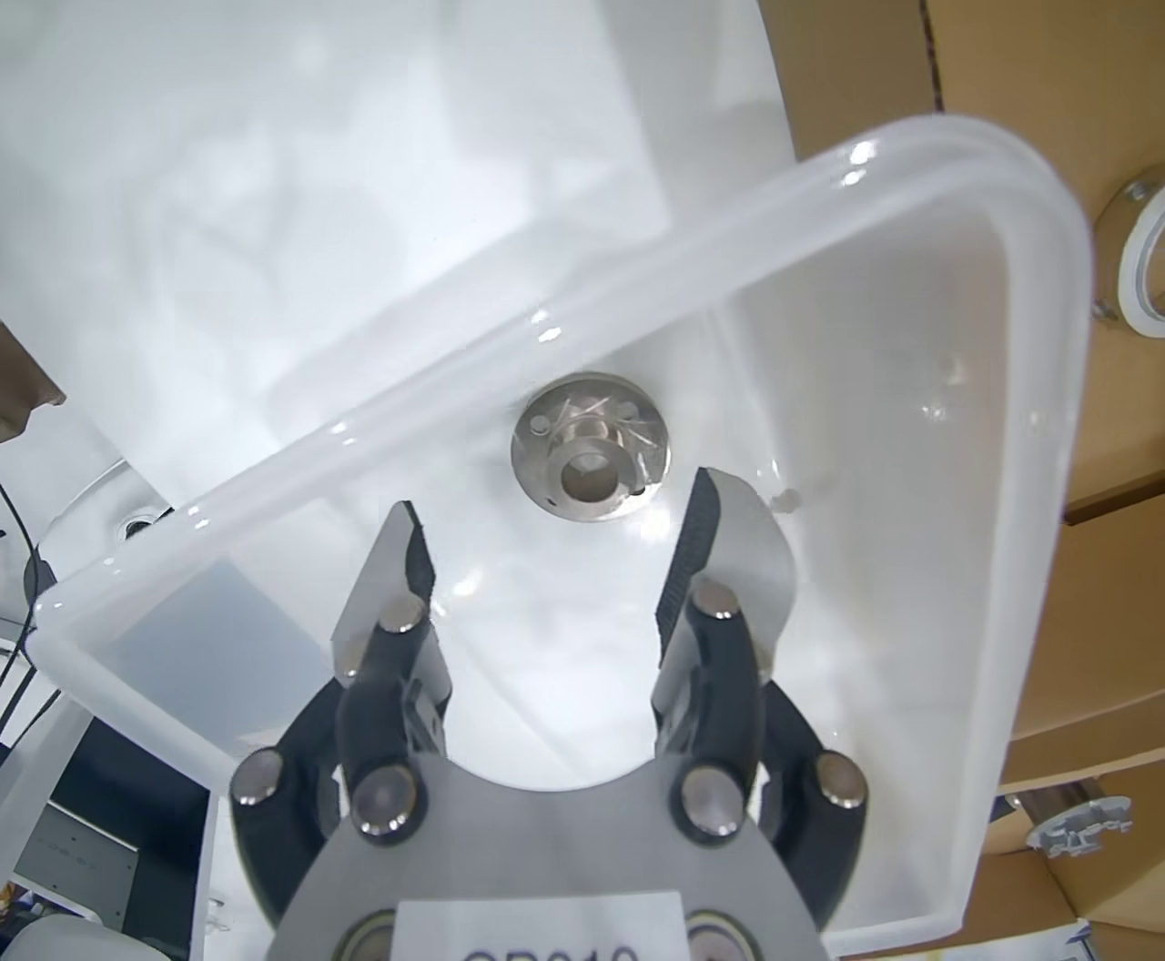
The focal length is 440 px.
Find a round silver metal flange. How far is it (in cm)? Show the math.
Position in the image: (588, 449)
Opposite edges: (511, 447), (668, 447)
Apparent span = 668 - 511 = 157 px
Actual span: about 5.6 cm
Depth = focal length * actual span / apparent span = 440 * 5.6 / 157 = 15.7 cm
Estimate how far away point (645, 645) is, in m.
0.234
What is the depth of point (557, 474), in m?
0.151
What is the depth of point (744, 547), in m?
0.094
